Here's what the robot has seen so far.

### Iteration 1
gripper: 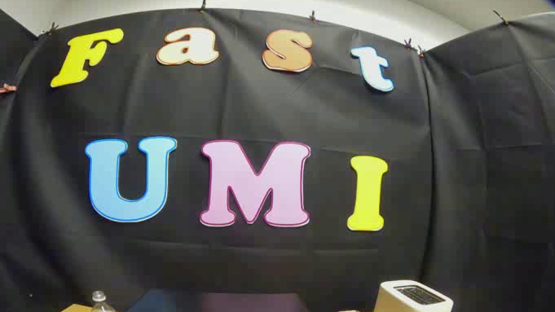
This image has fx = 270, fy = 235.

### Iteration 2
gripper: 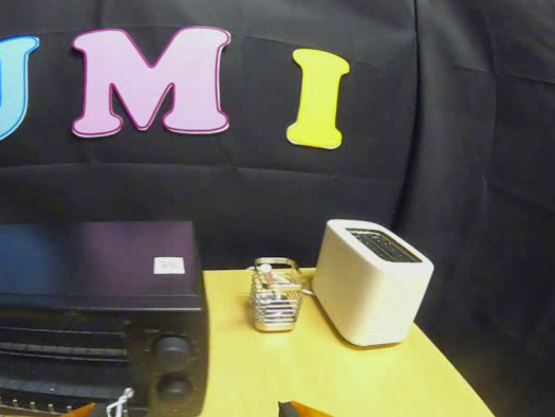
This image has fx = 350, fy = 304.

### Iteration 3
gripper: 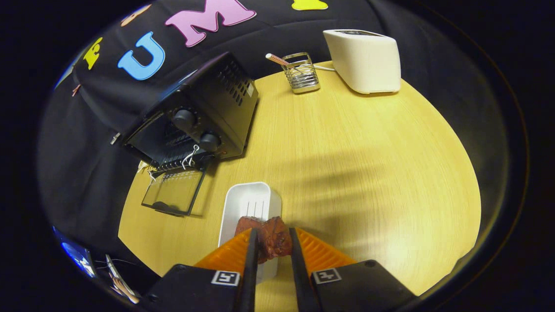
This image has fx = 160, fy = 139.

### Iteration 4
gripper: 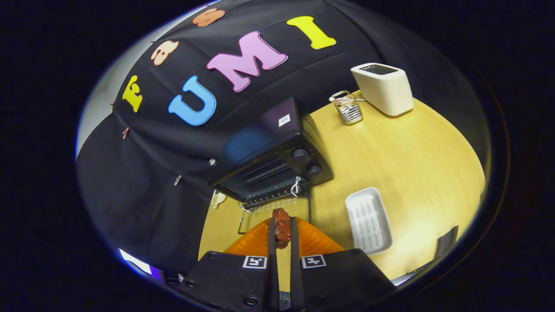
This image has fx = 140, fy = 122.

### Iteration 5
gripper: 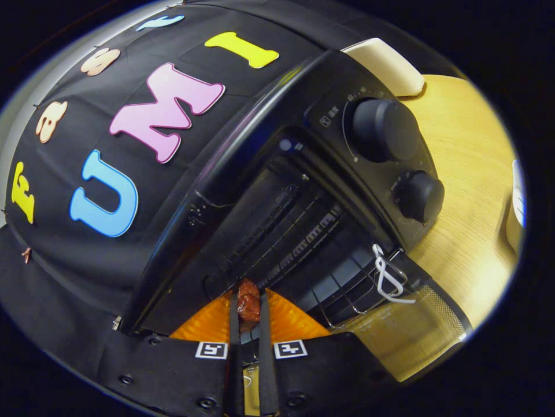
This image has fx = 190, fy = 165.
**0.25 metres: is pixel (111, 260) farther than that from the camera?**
yes

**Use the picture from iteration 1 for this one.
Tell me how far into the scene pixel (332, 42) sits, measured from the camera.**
Pixel (332, 42) lies at roughly 1.195 metres from the camera.

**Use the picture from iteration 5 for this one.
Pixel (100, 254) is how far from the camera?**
From the lens, pixel (100, 254) is about 0.523 metres away.

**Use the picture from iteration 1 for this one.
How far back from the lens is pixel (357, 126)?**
The distance between the camera and pixel (357, 126) comes out to 1.063 metres.

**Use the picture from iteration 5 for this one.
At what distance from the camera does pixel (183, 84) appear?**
Measured from the camera, pixel (183, 84) is 0.458 metres away.

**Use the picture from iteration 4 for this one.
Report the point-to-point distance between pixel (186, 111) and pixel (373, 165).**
The actual distance between pixel (186, 111) and pixel (373, 165) is close to 1.016 metres.

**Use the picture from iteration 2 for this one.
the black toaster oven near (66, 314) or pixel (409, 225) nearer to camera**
The black toaster oven near (66, 314) and pixel (409, 225) differ in depth, and the closer of them is the black toaster oven near (66, 314).

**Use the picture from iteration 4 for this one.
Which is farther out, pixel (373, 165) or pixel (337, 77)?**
For pixel (373, 165) versus pixel (337, 77), the deeper object is pixel (337, 77).

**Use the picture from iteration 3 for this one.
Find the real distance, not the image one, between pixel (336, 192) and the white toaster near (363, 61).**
Pixel (336, 192) and the white toaster near (363, 61) sit about 0.272 metres from each other.

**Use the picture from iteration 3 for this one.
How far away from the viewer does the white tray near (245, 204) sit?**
From the lens, the white tray near (245, 204) is about 0.238 metres away.

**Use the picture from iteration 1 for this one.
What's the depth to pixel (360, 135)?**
The distance from the camera to pixel (360, 135) is 1.050 metres.

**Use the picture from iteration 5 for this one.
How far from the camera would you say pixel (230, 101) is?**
Relative to the camera, pixel (230, 101) sits at a depth of 0.530 metres.

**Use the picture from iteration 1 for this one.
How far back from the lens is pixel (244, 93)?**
As far as I can tell, pixel (244, 93) is 0.984 metres from the camera.

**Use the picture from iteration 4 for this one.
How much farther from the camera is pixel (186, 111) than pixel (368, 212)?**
Subtracting the depth of pixel (368, 212) from that of pixel (186, 111) gives 0.472 metres.

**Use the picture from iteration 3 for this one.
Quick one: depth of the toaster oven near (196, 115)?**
The distance from the camera to the toaster oven near (196, 115) is 0.224 metres.

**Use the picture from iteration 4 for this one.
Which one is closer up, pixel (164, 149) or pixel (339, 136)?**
Depth-wise, of pixel (164, 149) and pixel (339, 136), the nearer is pixel (339, 136).

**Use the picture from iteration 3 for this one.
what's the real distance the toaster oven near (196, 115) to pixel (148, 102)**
Measured point to point, the toaster oven near (196, 115) and pixel (148, 102) are 0.857 metres apart.

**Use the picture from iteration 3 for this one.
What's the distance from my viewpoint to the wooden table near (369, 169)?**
The wooden table near (369, 169) lies at roughly 0.211 metres from the camera.

